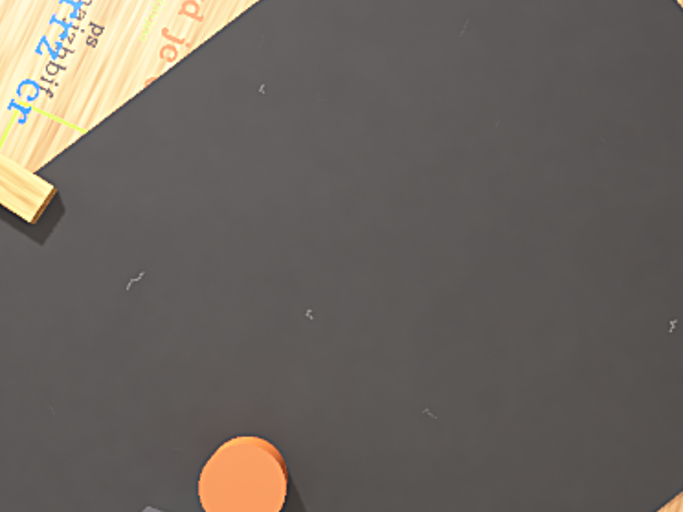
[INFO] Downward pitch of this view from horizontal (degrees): 83
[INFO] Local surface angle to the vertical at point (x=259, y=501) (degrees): 90
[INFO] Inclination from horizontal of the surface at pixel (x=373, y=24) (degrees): 0
